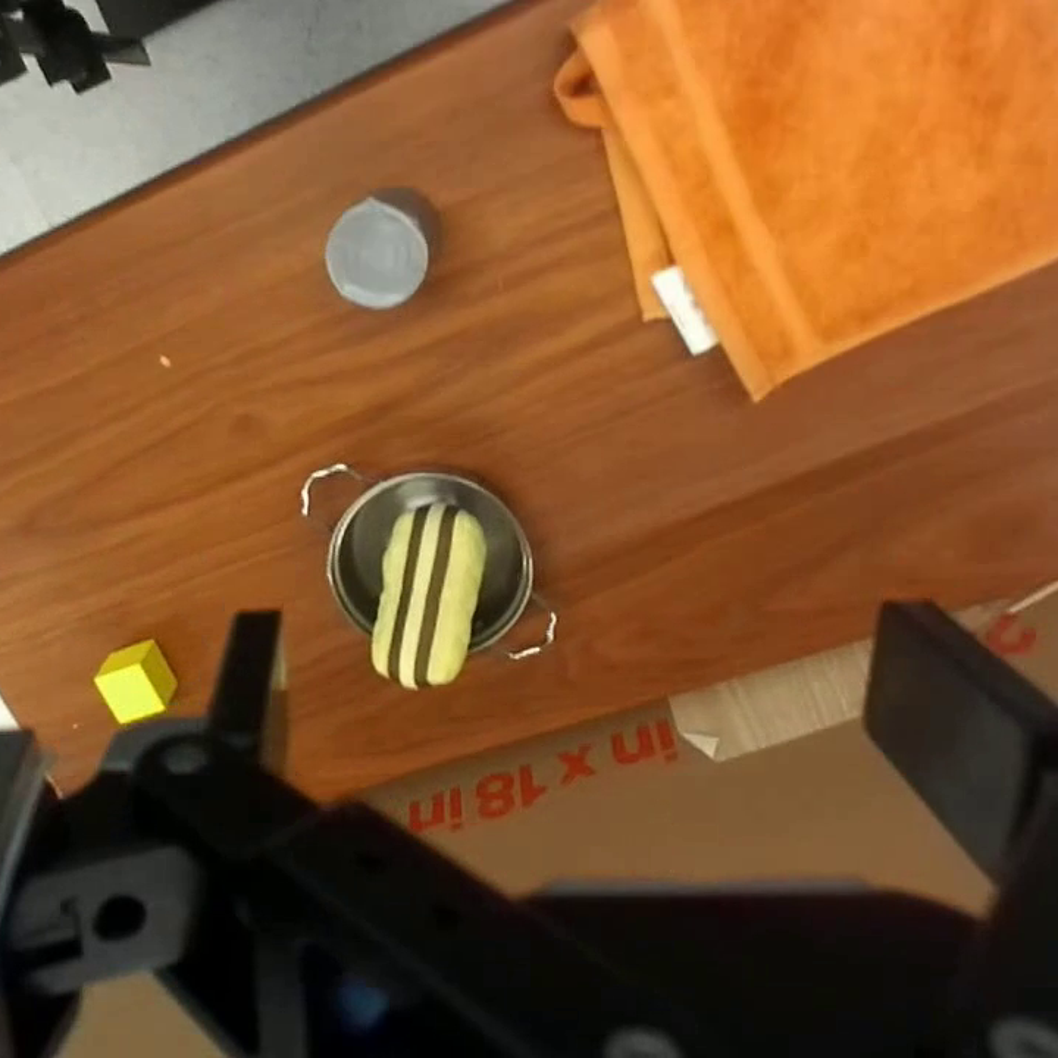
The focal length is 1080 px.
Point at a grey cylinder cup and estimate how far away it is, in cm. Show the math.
Location: (378, 254)
Endpoints: (371, 308), (386, 190)
Size in pixels = √((386 − 371)² + (308 − 190)²) = 119 px
Real size ≈ 4.7 cm
Distance from the camera = focal length × real size / size in pixels = 1080 × 4.7 / 119 = 42.7 cm
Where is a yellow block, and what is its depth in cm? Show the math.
Location: (135, 681)
Endpoints: (103, 700), (169, 667)
Size in pixels = √((169 − 103)² + (700 − 667)²) = 74 px
Real size ≈ 3.8 cm
Distance from the camera = focal length × real size / size in pixels = 1080 × 3.8 / 74 = 55.5 cm
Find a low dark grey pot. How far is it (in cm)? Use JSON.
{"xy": [501, 573], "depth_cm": 53.2}
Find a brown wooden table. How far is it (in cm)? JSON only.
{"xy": [66, 470], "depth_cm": 56.5}
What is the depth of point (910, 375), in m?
0.489
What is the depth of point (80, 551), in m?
0.583
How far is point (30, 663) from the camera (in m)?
0.612
